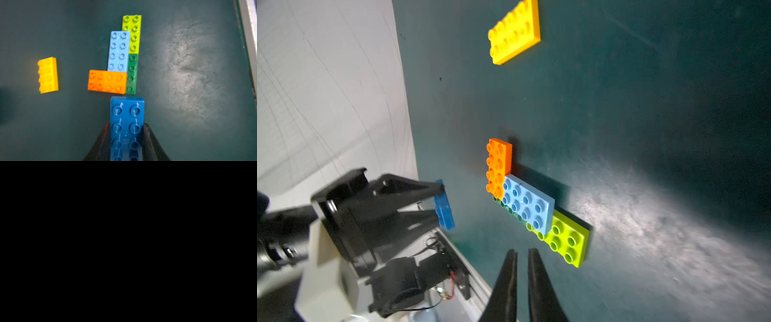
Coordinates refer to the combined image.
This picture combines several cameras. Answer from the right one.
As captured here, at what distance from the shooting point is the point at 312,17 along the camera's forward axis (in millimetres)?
460

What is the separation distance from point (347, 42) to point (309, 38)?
2.97 inches

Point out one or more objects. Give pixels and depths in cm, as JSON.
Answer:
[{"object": "lime brick", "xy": [569, 242], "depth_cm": 15.6}]

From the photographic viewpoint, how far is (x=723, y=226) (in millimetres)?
96

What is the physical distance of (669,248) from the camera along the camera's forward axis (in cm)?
11.5

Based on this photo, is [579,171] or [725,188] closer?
[725,188]

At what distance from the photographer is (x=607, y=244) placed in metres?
0.144

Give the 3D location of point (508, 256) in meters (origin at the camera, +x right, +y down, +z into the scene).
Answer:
(-0.003, 0.046, 0.093)

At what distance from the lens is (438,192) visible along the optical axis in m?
0.210

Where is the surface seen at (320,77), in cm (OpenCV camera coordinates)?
(-52.9, -20.8, 48.8)

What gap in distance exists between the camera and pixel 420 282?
383mm

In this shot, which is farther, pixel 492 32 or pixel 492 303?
pixel 492 32

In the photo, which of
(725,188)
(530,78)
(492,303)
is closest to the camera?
(492,303)

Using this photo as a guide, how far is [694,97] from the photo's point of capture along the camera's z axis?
98mm

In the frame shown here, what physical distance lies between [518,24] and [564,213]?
0.564ft

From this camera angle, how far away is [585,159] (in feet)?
0.486

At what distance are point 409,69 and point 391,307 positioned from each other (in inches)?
20.61

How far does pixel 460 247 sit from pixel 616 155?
36.8cm
